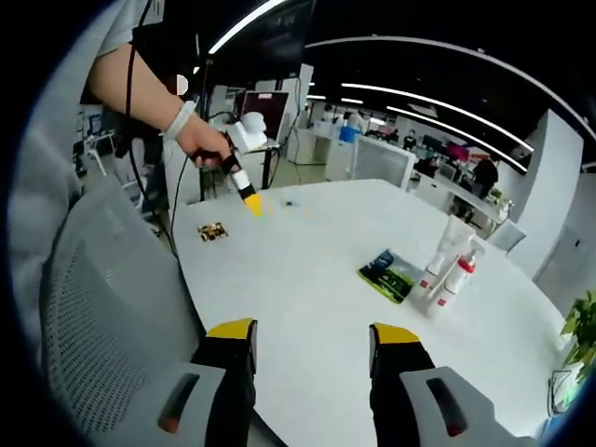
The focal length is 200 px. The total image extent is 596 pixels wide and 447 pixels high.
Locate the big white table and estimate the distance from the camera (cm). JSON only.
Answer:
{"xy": [307, 279], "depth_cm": 36.1}

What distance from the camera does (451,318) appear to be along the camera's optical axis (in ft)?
1.04

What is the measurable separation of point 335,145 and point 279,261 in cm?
288.8

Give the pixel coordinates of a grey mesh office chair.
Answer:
(102,307)

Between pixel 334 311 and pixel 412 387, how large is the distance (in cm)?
27.6

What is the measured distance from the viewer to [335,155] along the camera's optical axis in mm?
2920

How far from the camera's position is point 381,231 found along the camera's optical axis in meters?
0.58

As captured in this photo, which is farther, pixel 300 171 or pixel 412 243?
pixel 300 171

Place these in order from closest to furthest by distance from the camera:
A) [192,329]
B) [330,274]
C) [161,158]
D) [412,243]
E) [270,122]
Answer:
[192,329]
[330,274]
[412,243]
[270,122]
[161,158]

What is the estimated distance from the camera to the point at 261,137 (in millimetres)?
325

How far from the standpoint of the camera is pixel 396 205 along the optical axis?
81.3 cm

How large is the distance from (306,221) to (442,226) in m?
0.63

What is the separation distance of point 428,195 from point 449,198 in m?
0.36

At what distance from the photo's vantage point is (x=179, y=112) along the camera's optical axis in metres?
0.22

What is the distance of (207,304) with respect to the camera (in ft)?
0.88

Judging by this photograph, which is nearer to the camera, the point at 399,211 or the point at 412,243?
the point at 412,243

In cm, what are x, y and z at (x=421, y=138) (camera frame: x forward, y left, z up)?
(430.0, -301.4, 259.4)

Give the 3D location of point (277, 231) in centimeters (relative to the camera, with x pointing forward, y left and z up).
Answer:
(47.3, 8.1, 0.5)

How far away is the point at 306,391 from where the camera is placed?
0.19 meters
